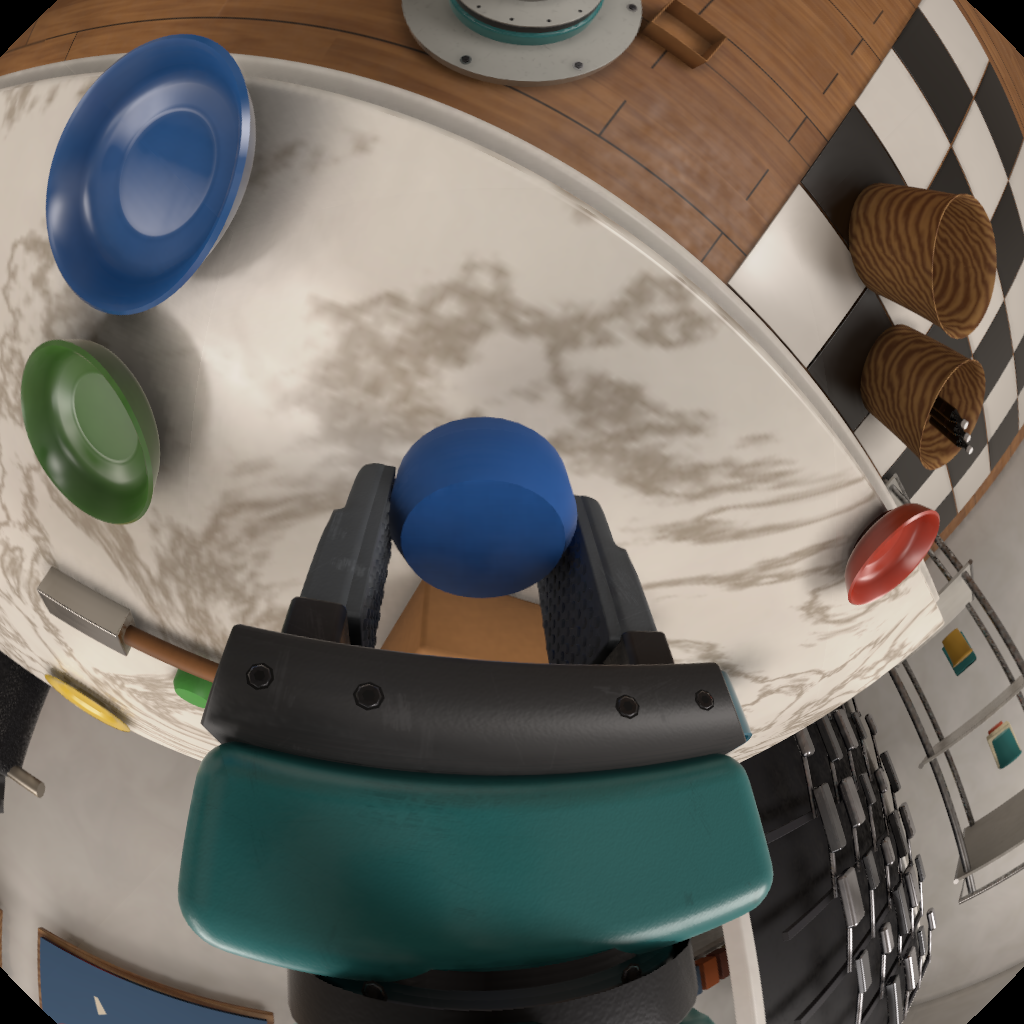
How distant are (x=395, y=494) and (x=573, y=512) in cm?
4.6

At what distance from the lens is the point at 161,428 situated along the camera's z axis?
0.14 metres

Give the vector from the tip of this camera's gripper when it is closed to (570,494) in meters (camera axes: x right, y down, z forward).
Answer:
(0.027, -0.009, -0.025)

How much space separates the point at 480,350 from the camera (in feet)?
0.46

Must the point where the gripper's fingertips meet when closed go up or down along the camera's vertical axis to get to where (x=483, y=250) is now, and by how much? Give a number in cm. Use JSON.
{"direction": "up", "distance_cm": 9.1}

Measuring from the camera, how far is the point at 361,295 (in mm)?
123

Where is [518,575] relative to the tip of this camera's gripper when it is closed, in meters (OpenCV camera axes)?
(0.014, 0.013, -0.017)

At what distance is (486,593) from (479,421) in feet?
0.16

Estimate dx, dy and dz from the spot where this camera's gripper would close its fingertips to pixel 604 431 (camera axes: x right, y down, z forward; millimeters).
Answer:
(51, -38, 36)

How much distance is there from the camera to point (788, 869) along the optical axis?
0.68 meters

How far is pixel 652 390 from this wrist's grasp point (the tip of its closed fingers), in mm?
91

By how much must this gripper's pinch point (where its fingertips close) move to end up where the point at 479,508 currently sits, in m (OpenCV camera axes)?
(0.004, -0.005, -0.033)

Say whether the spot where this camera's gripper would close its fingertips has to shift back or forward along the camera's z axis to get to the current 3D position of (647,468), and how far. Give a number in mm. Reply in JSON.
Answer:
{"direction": "forward", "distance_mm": 50}

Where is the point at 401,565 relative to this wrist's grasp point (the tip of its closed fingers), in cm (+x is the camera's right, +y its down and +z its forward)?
(-4.6, 2.3, 8.0)

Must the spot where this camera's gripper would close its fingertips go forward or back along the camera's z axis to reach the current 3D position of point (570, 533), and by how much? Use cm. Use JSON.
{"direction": "back", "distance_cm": 2.1}

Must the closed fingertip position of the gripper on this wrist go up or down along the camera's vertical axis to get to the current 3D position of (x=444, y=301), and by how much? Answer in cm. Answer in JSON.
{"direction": "up", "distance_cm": 7.7}

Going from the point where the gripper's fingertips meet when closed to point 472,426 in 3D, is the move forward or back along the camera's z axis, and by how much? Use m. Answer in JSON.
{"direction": "back", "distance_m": 0.029}

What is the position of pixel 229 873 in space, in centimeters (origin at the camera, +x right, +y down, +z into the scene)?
(-3.5, 4.5, 2.8)

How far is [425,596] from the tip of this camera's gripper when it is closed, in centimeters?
8.4

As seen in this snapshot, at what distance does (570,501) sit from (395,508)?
0.147 feet
